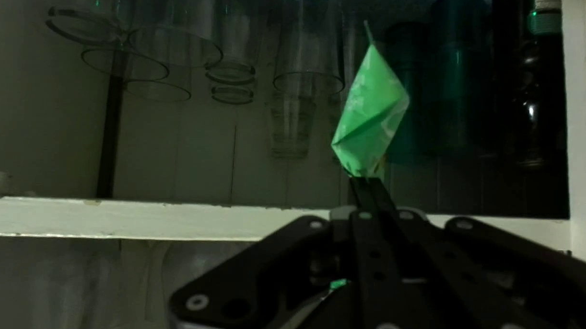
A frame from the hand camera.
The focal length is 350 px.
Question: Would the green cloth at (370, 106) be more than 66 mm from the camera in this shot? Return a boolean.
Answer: True

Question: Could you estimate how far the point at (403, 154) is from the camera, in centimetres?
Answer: Its depth is about 49.3 cm.

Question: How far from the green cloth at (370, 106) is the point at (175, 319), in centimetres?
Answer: About 11.8 cm apart.

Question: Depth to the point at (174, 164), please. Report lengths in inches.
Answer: It's 20.3 in away.

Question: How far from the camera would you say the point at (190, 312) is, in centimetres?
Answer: I'd estimate 8.2 cm.

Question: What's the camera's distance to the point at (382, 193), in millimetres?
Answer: Its depth is about 149 mm.

